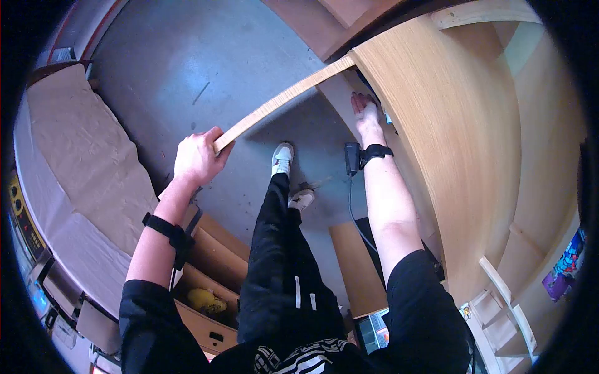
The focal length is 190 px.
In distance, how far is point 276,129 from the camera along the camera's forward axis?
1.009 metres

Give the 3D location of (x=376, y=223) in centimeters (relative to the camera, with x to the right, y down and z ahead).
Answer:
(13.2, 6.5, 31.2)

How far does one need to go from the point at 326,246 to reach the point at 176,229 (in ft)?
3.857

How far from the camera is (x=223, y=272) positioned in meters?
0.968

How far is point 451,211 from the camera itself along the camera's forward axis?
1.221 feet

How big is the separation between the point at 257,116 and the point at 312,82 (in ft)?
0.346

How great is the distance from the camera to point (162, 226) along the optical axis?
0.234 m

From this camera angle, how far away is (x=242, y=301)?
1.574ft

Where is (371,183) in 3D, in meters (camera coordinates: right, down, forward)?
(0.138, -0.006, 0.355)

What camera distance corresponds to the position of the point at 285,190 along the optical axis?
0.935 m

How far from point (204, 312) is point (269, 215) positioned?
767 mm

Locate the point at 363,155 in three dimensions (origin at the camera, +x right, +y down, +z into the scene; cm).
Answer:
(13.6, -6.8, 39.2)

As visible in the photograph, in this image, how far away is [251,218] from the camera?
4.064 feet

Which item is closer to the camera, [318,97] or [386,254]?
[386,254]

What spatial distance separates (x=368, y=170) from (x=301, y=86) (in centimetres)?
21.0

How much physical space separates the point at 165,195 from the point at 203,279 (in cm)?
88.2

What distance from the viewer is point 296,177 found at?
43.07 inches

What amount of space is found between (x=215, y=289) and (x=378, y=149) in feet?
3.602

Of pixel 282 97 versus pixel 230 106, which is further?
pixel 230 106

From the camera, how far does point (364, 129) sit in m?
0.425
